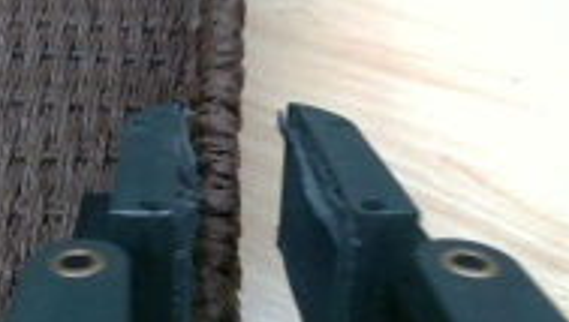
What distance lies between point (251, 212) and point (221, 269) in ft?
0.486

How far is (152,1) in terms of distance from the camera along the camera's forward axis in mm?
282

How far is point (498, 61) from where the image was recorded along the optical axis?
307mm

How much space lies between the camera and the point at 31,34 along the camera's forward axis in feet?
0.854

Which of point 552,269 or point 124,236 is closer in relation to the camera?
point 124,236

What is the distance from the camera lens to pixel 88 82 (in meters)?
0.249

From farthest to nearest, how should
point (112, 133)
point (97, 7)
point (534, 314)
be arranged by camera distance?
point (97, 7) → point (112, 133) → point (534, 314)

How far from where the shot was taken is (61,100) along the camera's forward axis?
0.242 metres

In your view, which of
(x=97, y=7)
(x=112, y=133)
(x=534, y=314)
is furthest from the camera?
(x=97, y=7)

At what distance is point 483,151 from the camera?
27.5cm

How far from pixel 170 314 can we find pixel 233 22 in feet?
0.296

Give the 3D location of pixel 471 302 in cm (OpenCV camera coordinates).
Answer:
(1.8, 1.4, 6.9)

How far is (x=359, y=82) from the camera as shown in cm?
28.8

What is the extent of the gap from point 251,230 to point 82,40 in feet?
0.349

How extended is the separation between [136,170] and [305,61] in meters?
0.214

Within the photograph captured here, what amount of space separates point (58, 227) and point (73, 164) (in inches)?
1.03

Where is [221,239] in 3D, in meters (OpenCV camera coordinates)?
(-0.010, 0.012, 0.098)

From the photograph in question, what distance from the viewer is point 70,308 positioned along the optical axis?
0.203ft

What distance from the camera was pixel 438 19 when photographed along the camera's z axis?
31.9cm

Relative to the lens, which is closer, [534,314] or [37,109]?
[534,314]

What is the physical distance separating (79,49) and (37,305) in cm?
21.5

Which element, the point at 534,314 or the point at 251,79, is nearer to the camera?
the point at 534,314

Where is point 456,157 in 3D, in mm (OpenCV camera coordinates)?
(66, -2, 271)
